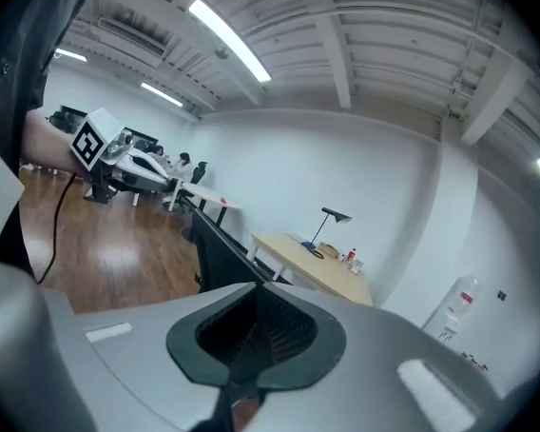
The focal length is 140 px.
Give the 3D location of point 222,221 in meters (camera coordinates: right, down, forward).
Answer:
(-0.965, 0.110, 2.848)

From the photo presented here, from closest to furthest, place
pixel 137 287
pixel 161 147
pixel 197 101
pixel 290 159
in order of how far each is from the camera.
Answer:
pixel 137 287 → pixel 290 159 → pixel 161 147 → pixel 197 101

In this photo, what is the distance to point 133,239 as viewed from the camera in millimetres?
1288

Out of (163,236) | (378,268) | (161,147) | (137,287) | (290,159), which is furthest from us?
(161,147)

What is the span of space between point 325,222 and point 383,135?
1420mm

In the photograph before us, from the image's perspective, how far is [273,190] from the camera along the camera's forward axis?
2300 mm

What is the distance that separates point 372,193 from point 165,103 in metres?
6.21

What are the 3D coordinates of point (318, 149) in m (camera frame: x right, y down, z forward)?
(0.714, -0.964, 1.952)

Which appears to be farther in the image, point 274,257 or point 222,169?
point 222,169

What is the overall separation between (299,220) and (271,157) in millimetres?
1185

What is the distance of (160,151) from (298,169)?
129.57 inches

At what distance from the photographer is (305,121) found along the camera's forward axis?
81.15 inches

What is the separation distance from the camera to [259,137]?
2.53m

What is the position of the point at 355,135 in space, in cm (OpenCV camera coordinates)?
(119.0, -109.5, 168.0)

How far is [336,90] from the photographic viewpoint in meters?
1.69

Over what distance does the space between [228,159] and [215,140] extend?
37.42 inches

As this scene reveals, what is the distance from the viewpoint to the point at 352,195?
170.0 cm

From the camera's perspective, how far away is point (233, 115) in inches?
119.16

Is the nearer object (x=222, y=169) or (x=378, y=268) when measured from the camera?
(x=378, y=268)

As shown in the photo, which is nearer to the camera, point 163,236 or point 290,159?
point 163,236

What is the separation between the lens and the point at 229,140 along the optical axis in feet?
9.79

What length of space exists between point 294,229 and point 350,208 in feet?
2.67

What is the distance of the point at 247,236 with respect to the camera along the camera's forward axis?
8.186 feet
